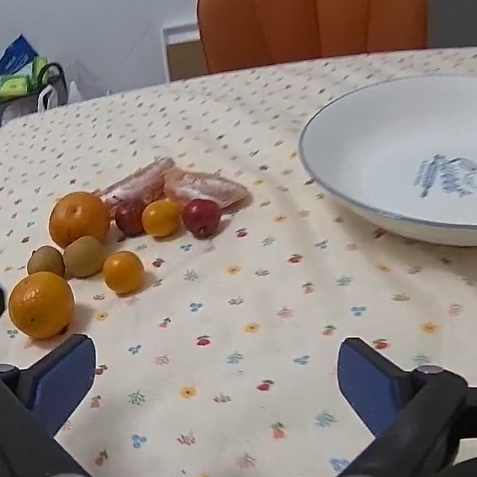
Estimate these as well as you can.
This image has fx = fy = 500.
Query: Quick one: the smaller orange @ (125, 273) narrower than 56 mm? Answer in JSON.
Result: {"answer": true}
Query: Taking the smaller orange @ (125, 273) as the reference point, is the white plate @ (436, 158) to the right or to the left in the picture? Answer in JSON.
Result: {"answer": "right"}
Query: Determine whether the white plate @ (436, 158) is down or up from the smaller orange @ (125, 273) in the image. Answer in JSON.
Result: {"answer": "up"}
